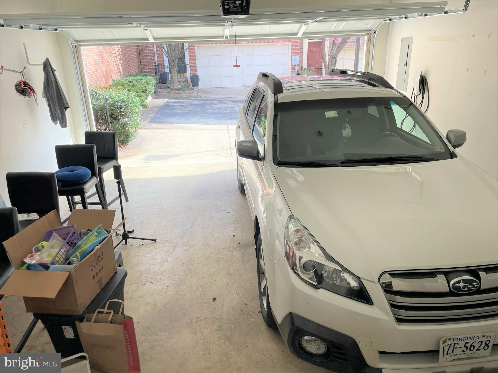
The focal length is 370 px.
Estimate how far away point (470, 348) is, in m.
1.865
